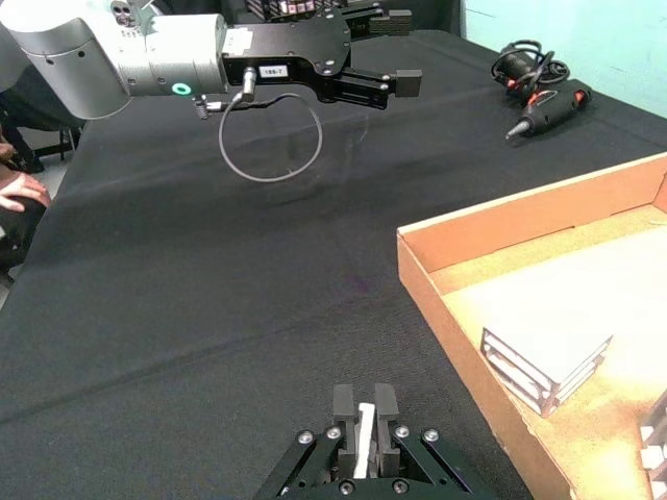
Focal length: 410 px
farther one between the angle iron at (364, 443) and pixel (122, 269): pixel (122, 269)
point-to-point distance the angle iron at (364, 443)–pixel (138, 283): 9.0 in
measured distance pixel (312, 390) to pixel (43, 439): 5.7 in
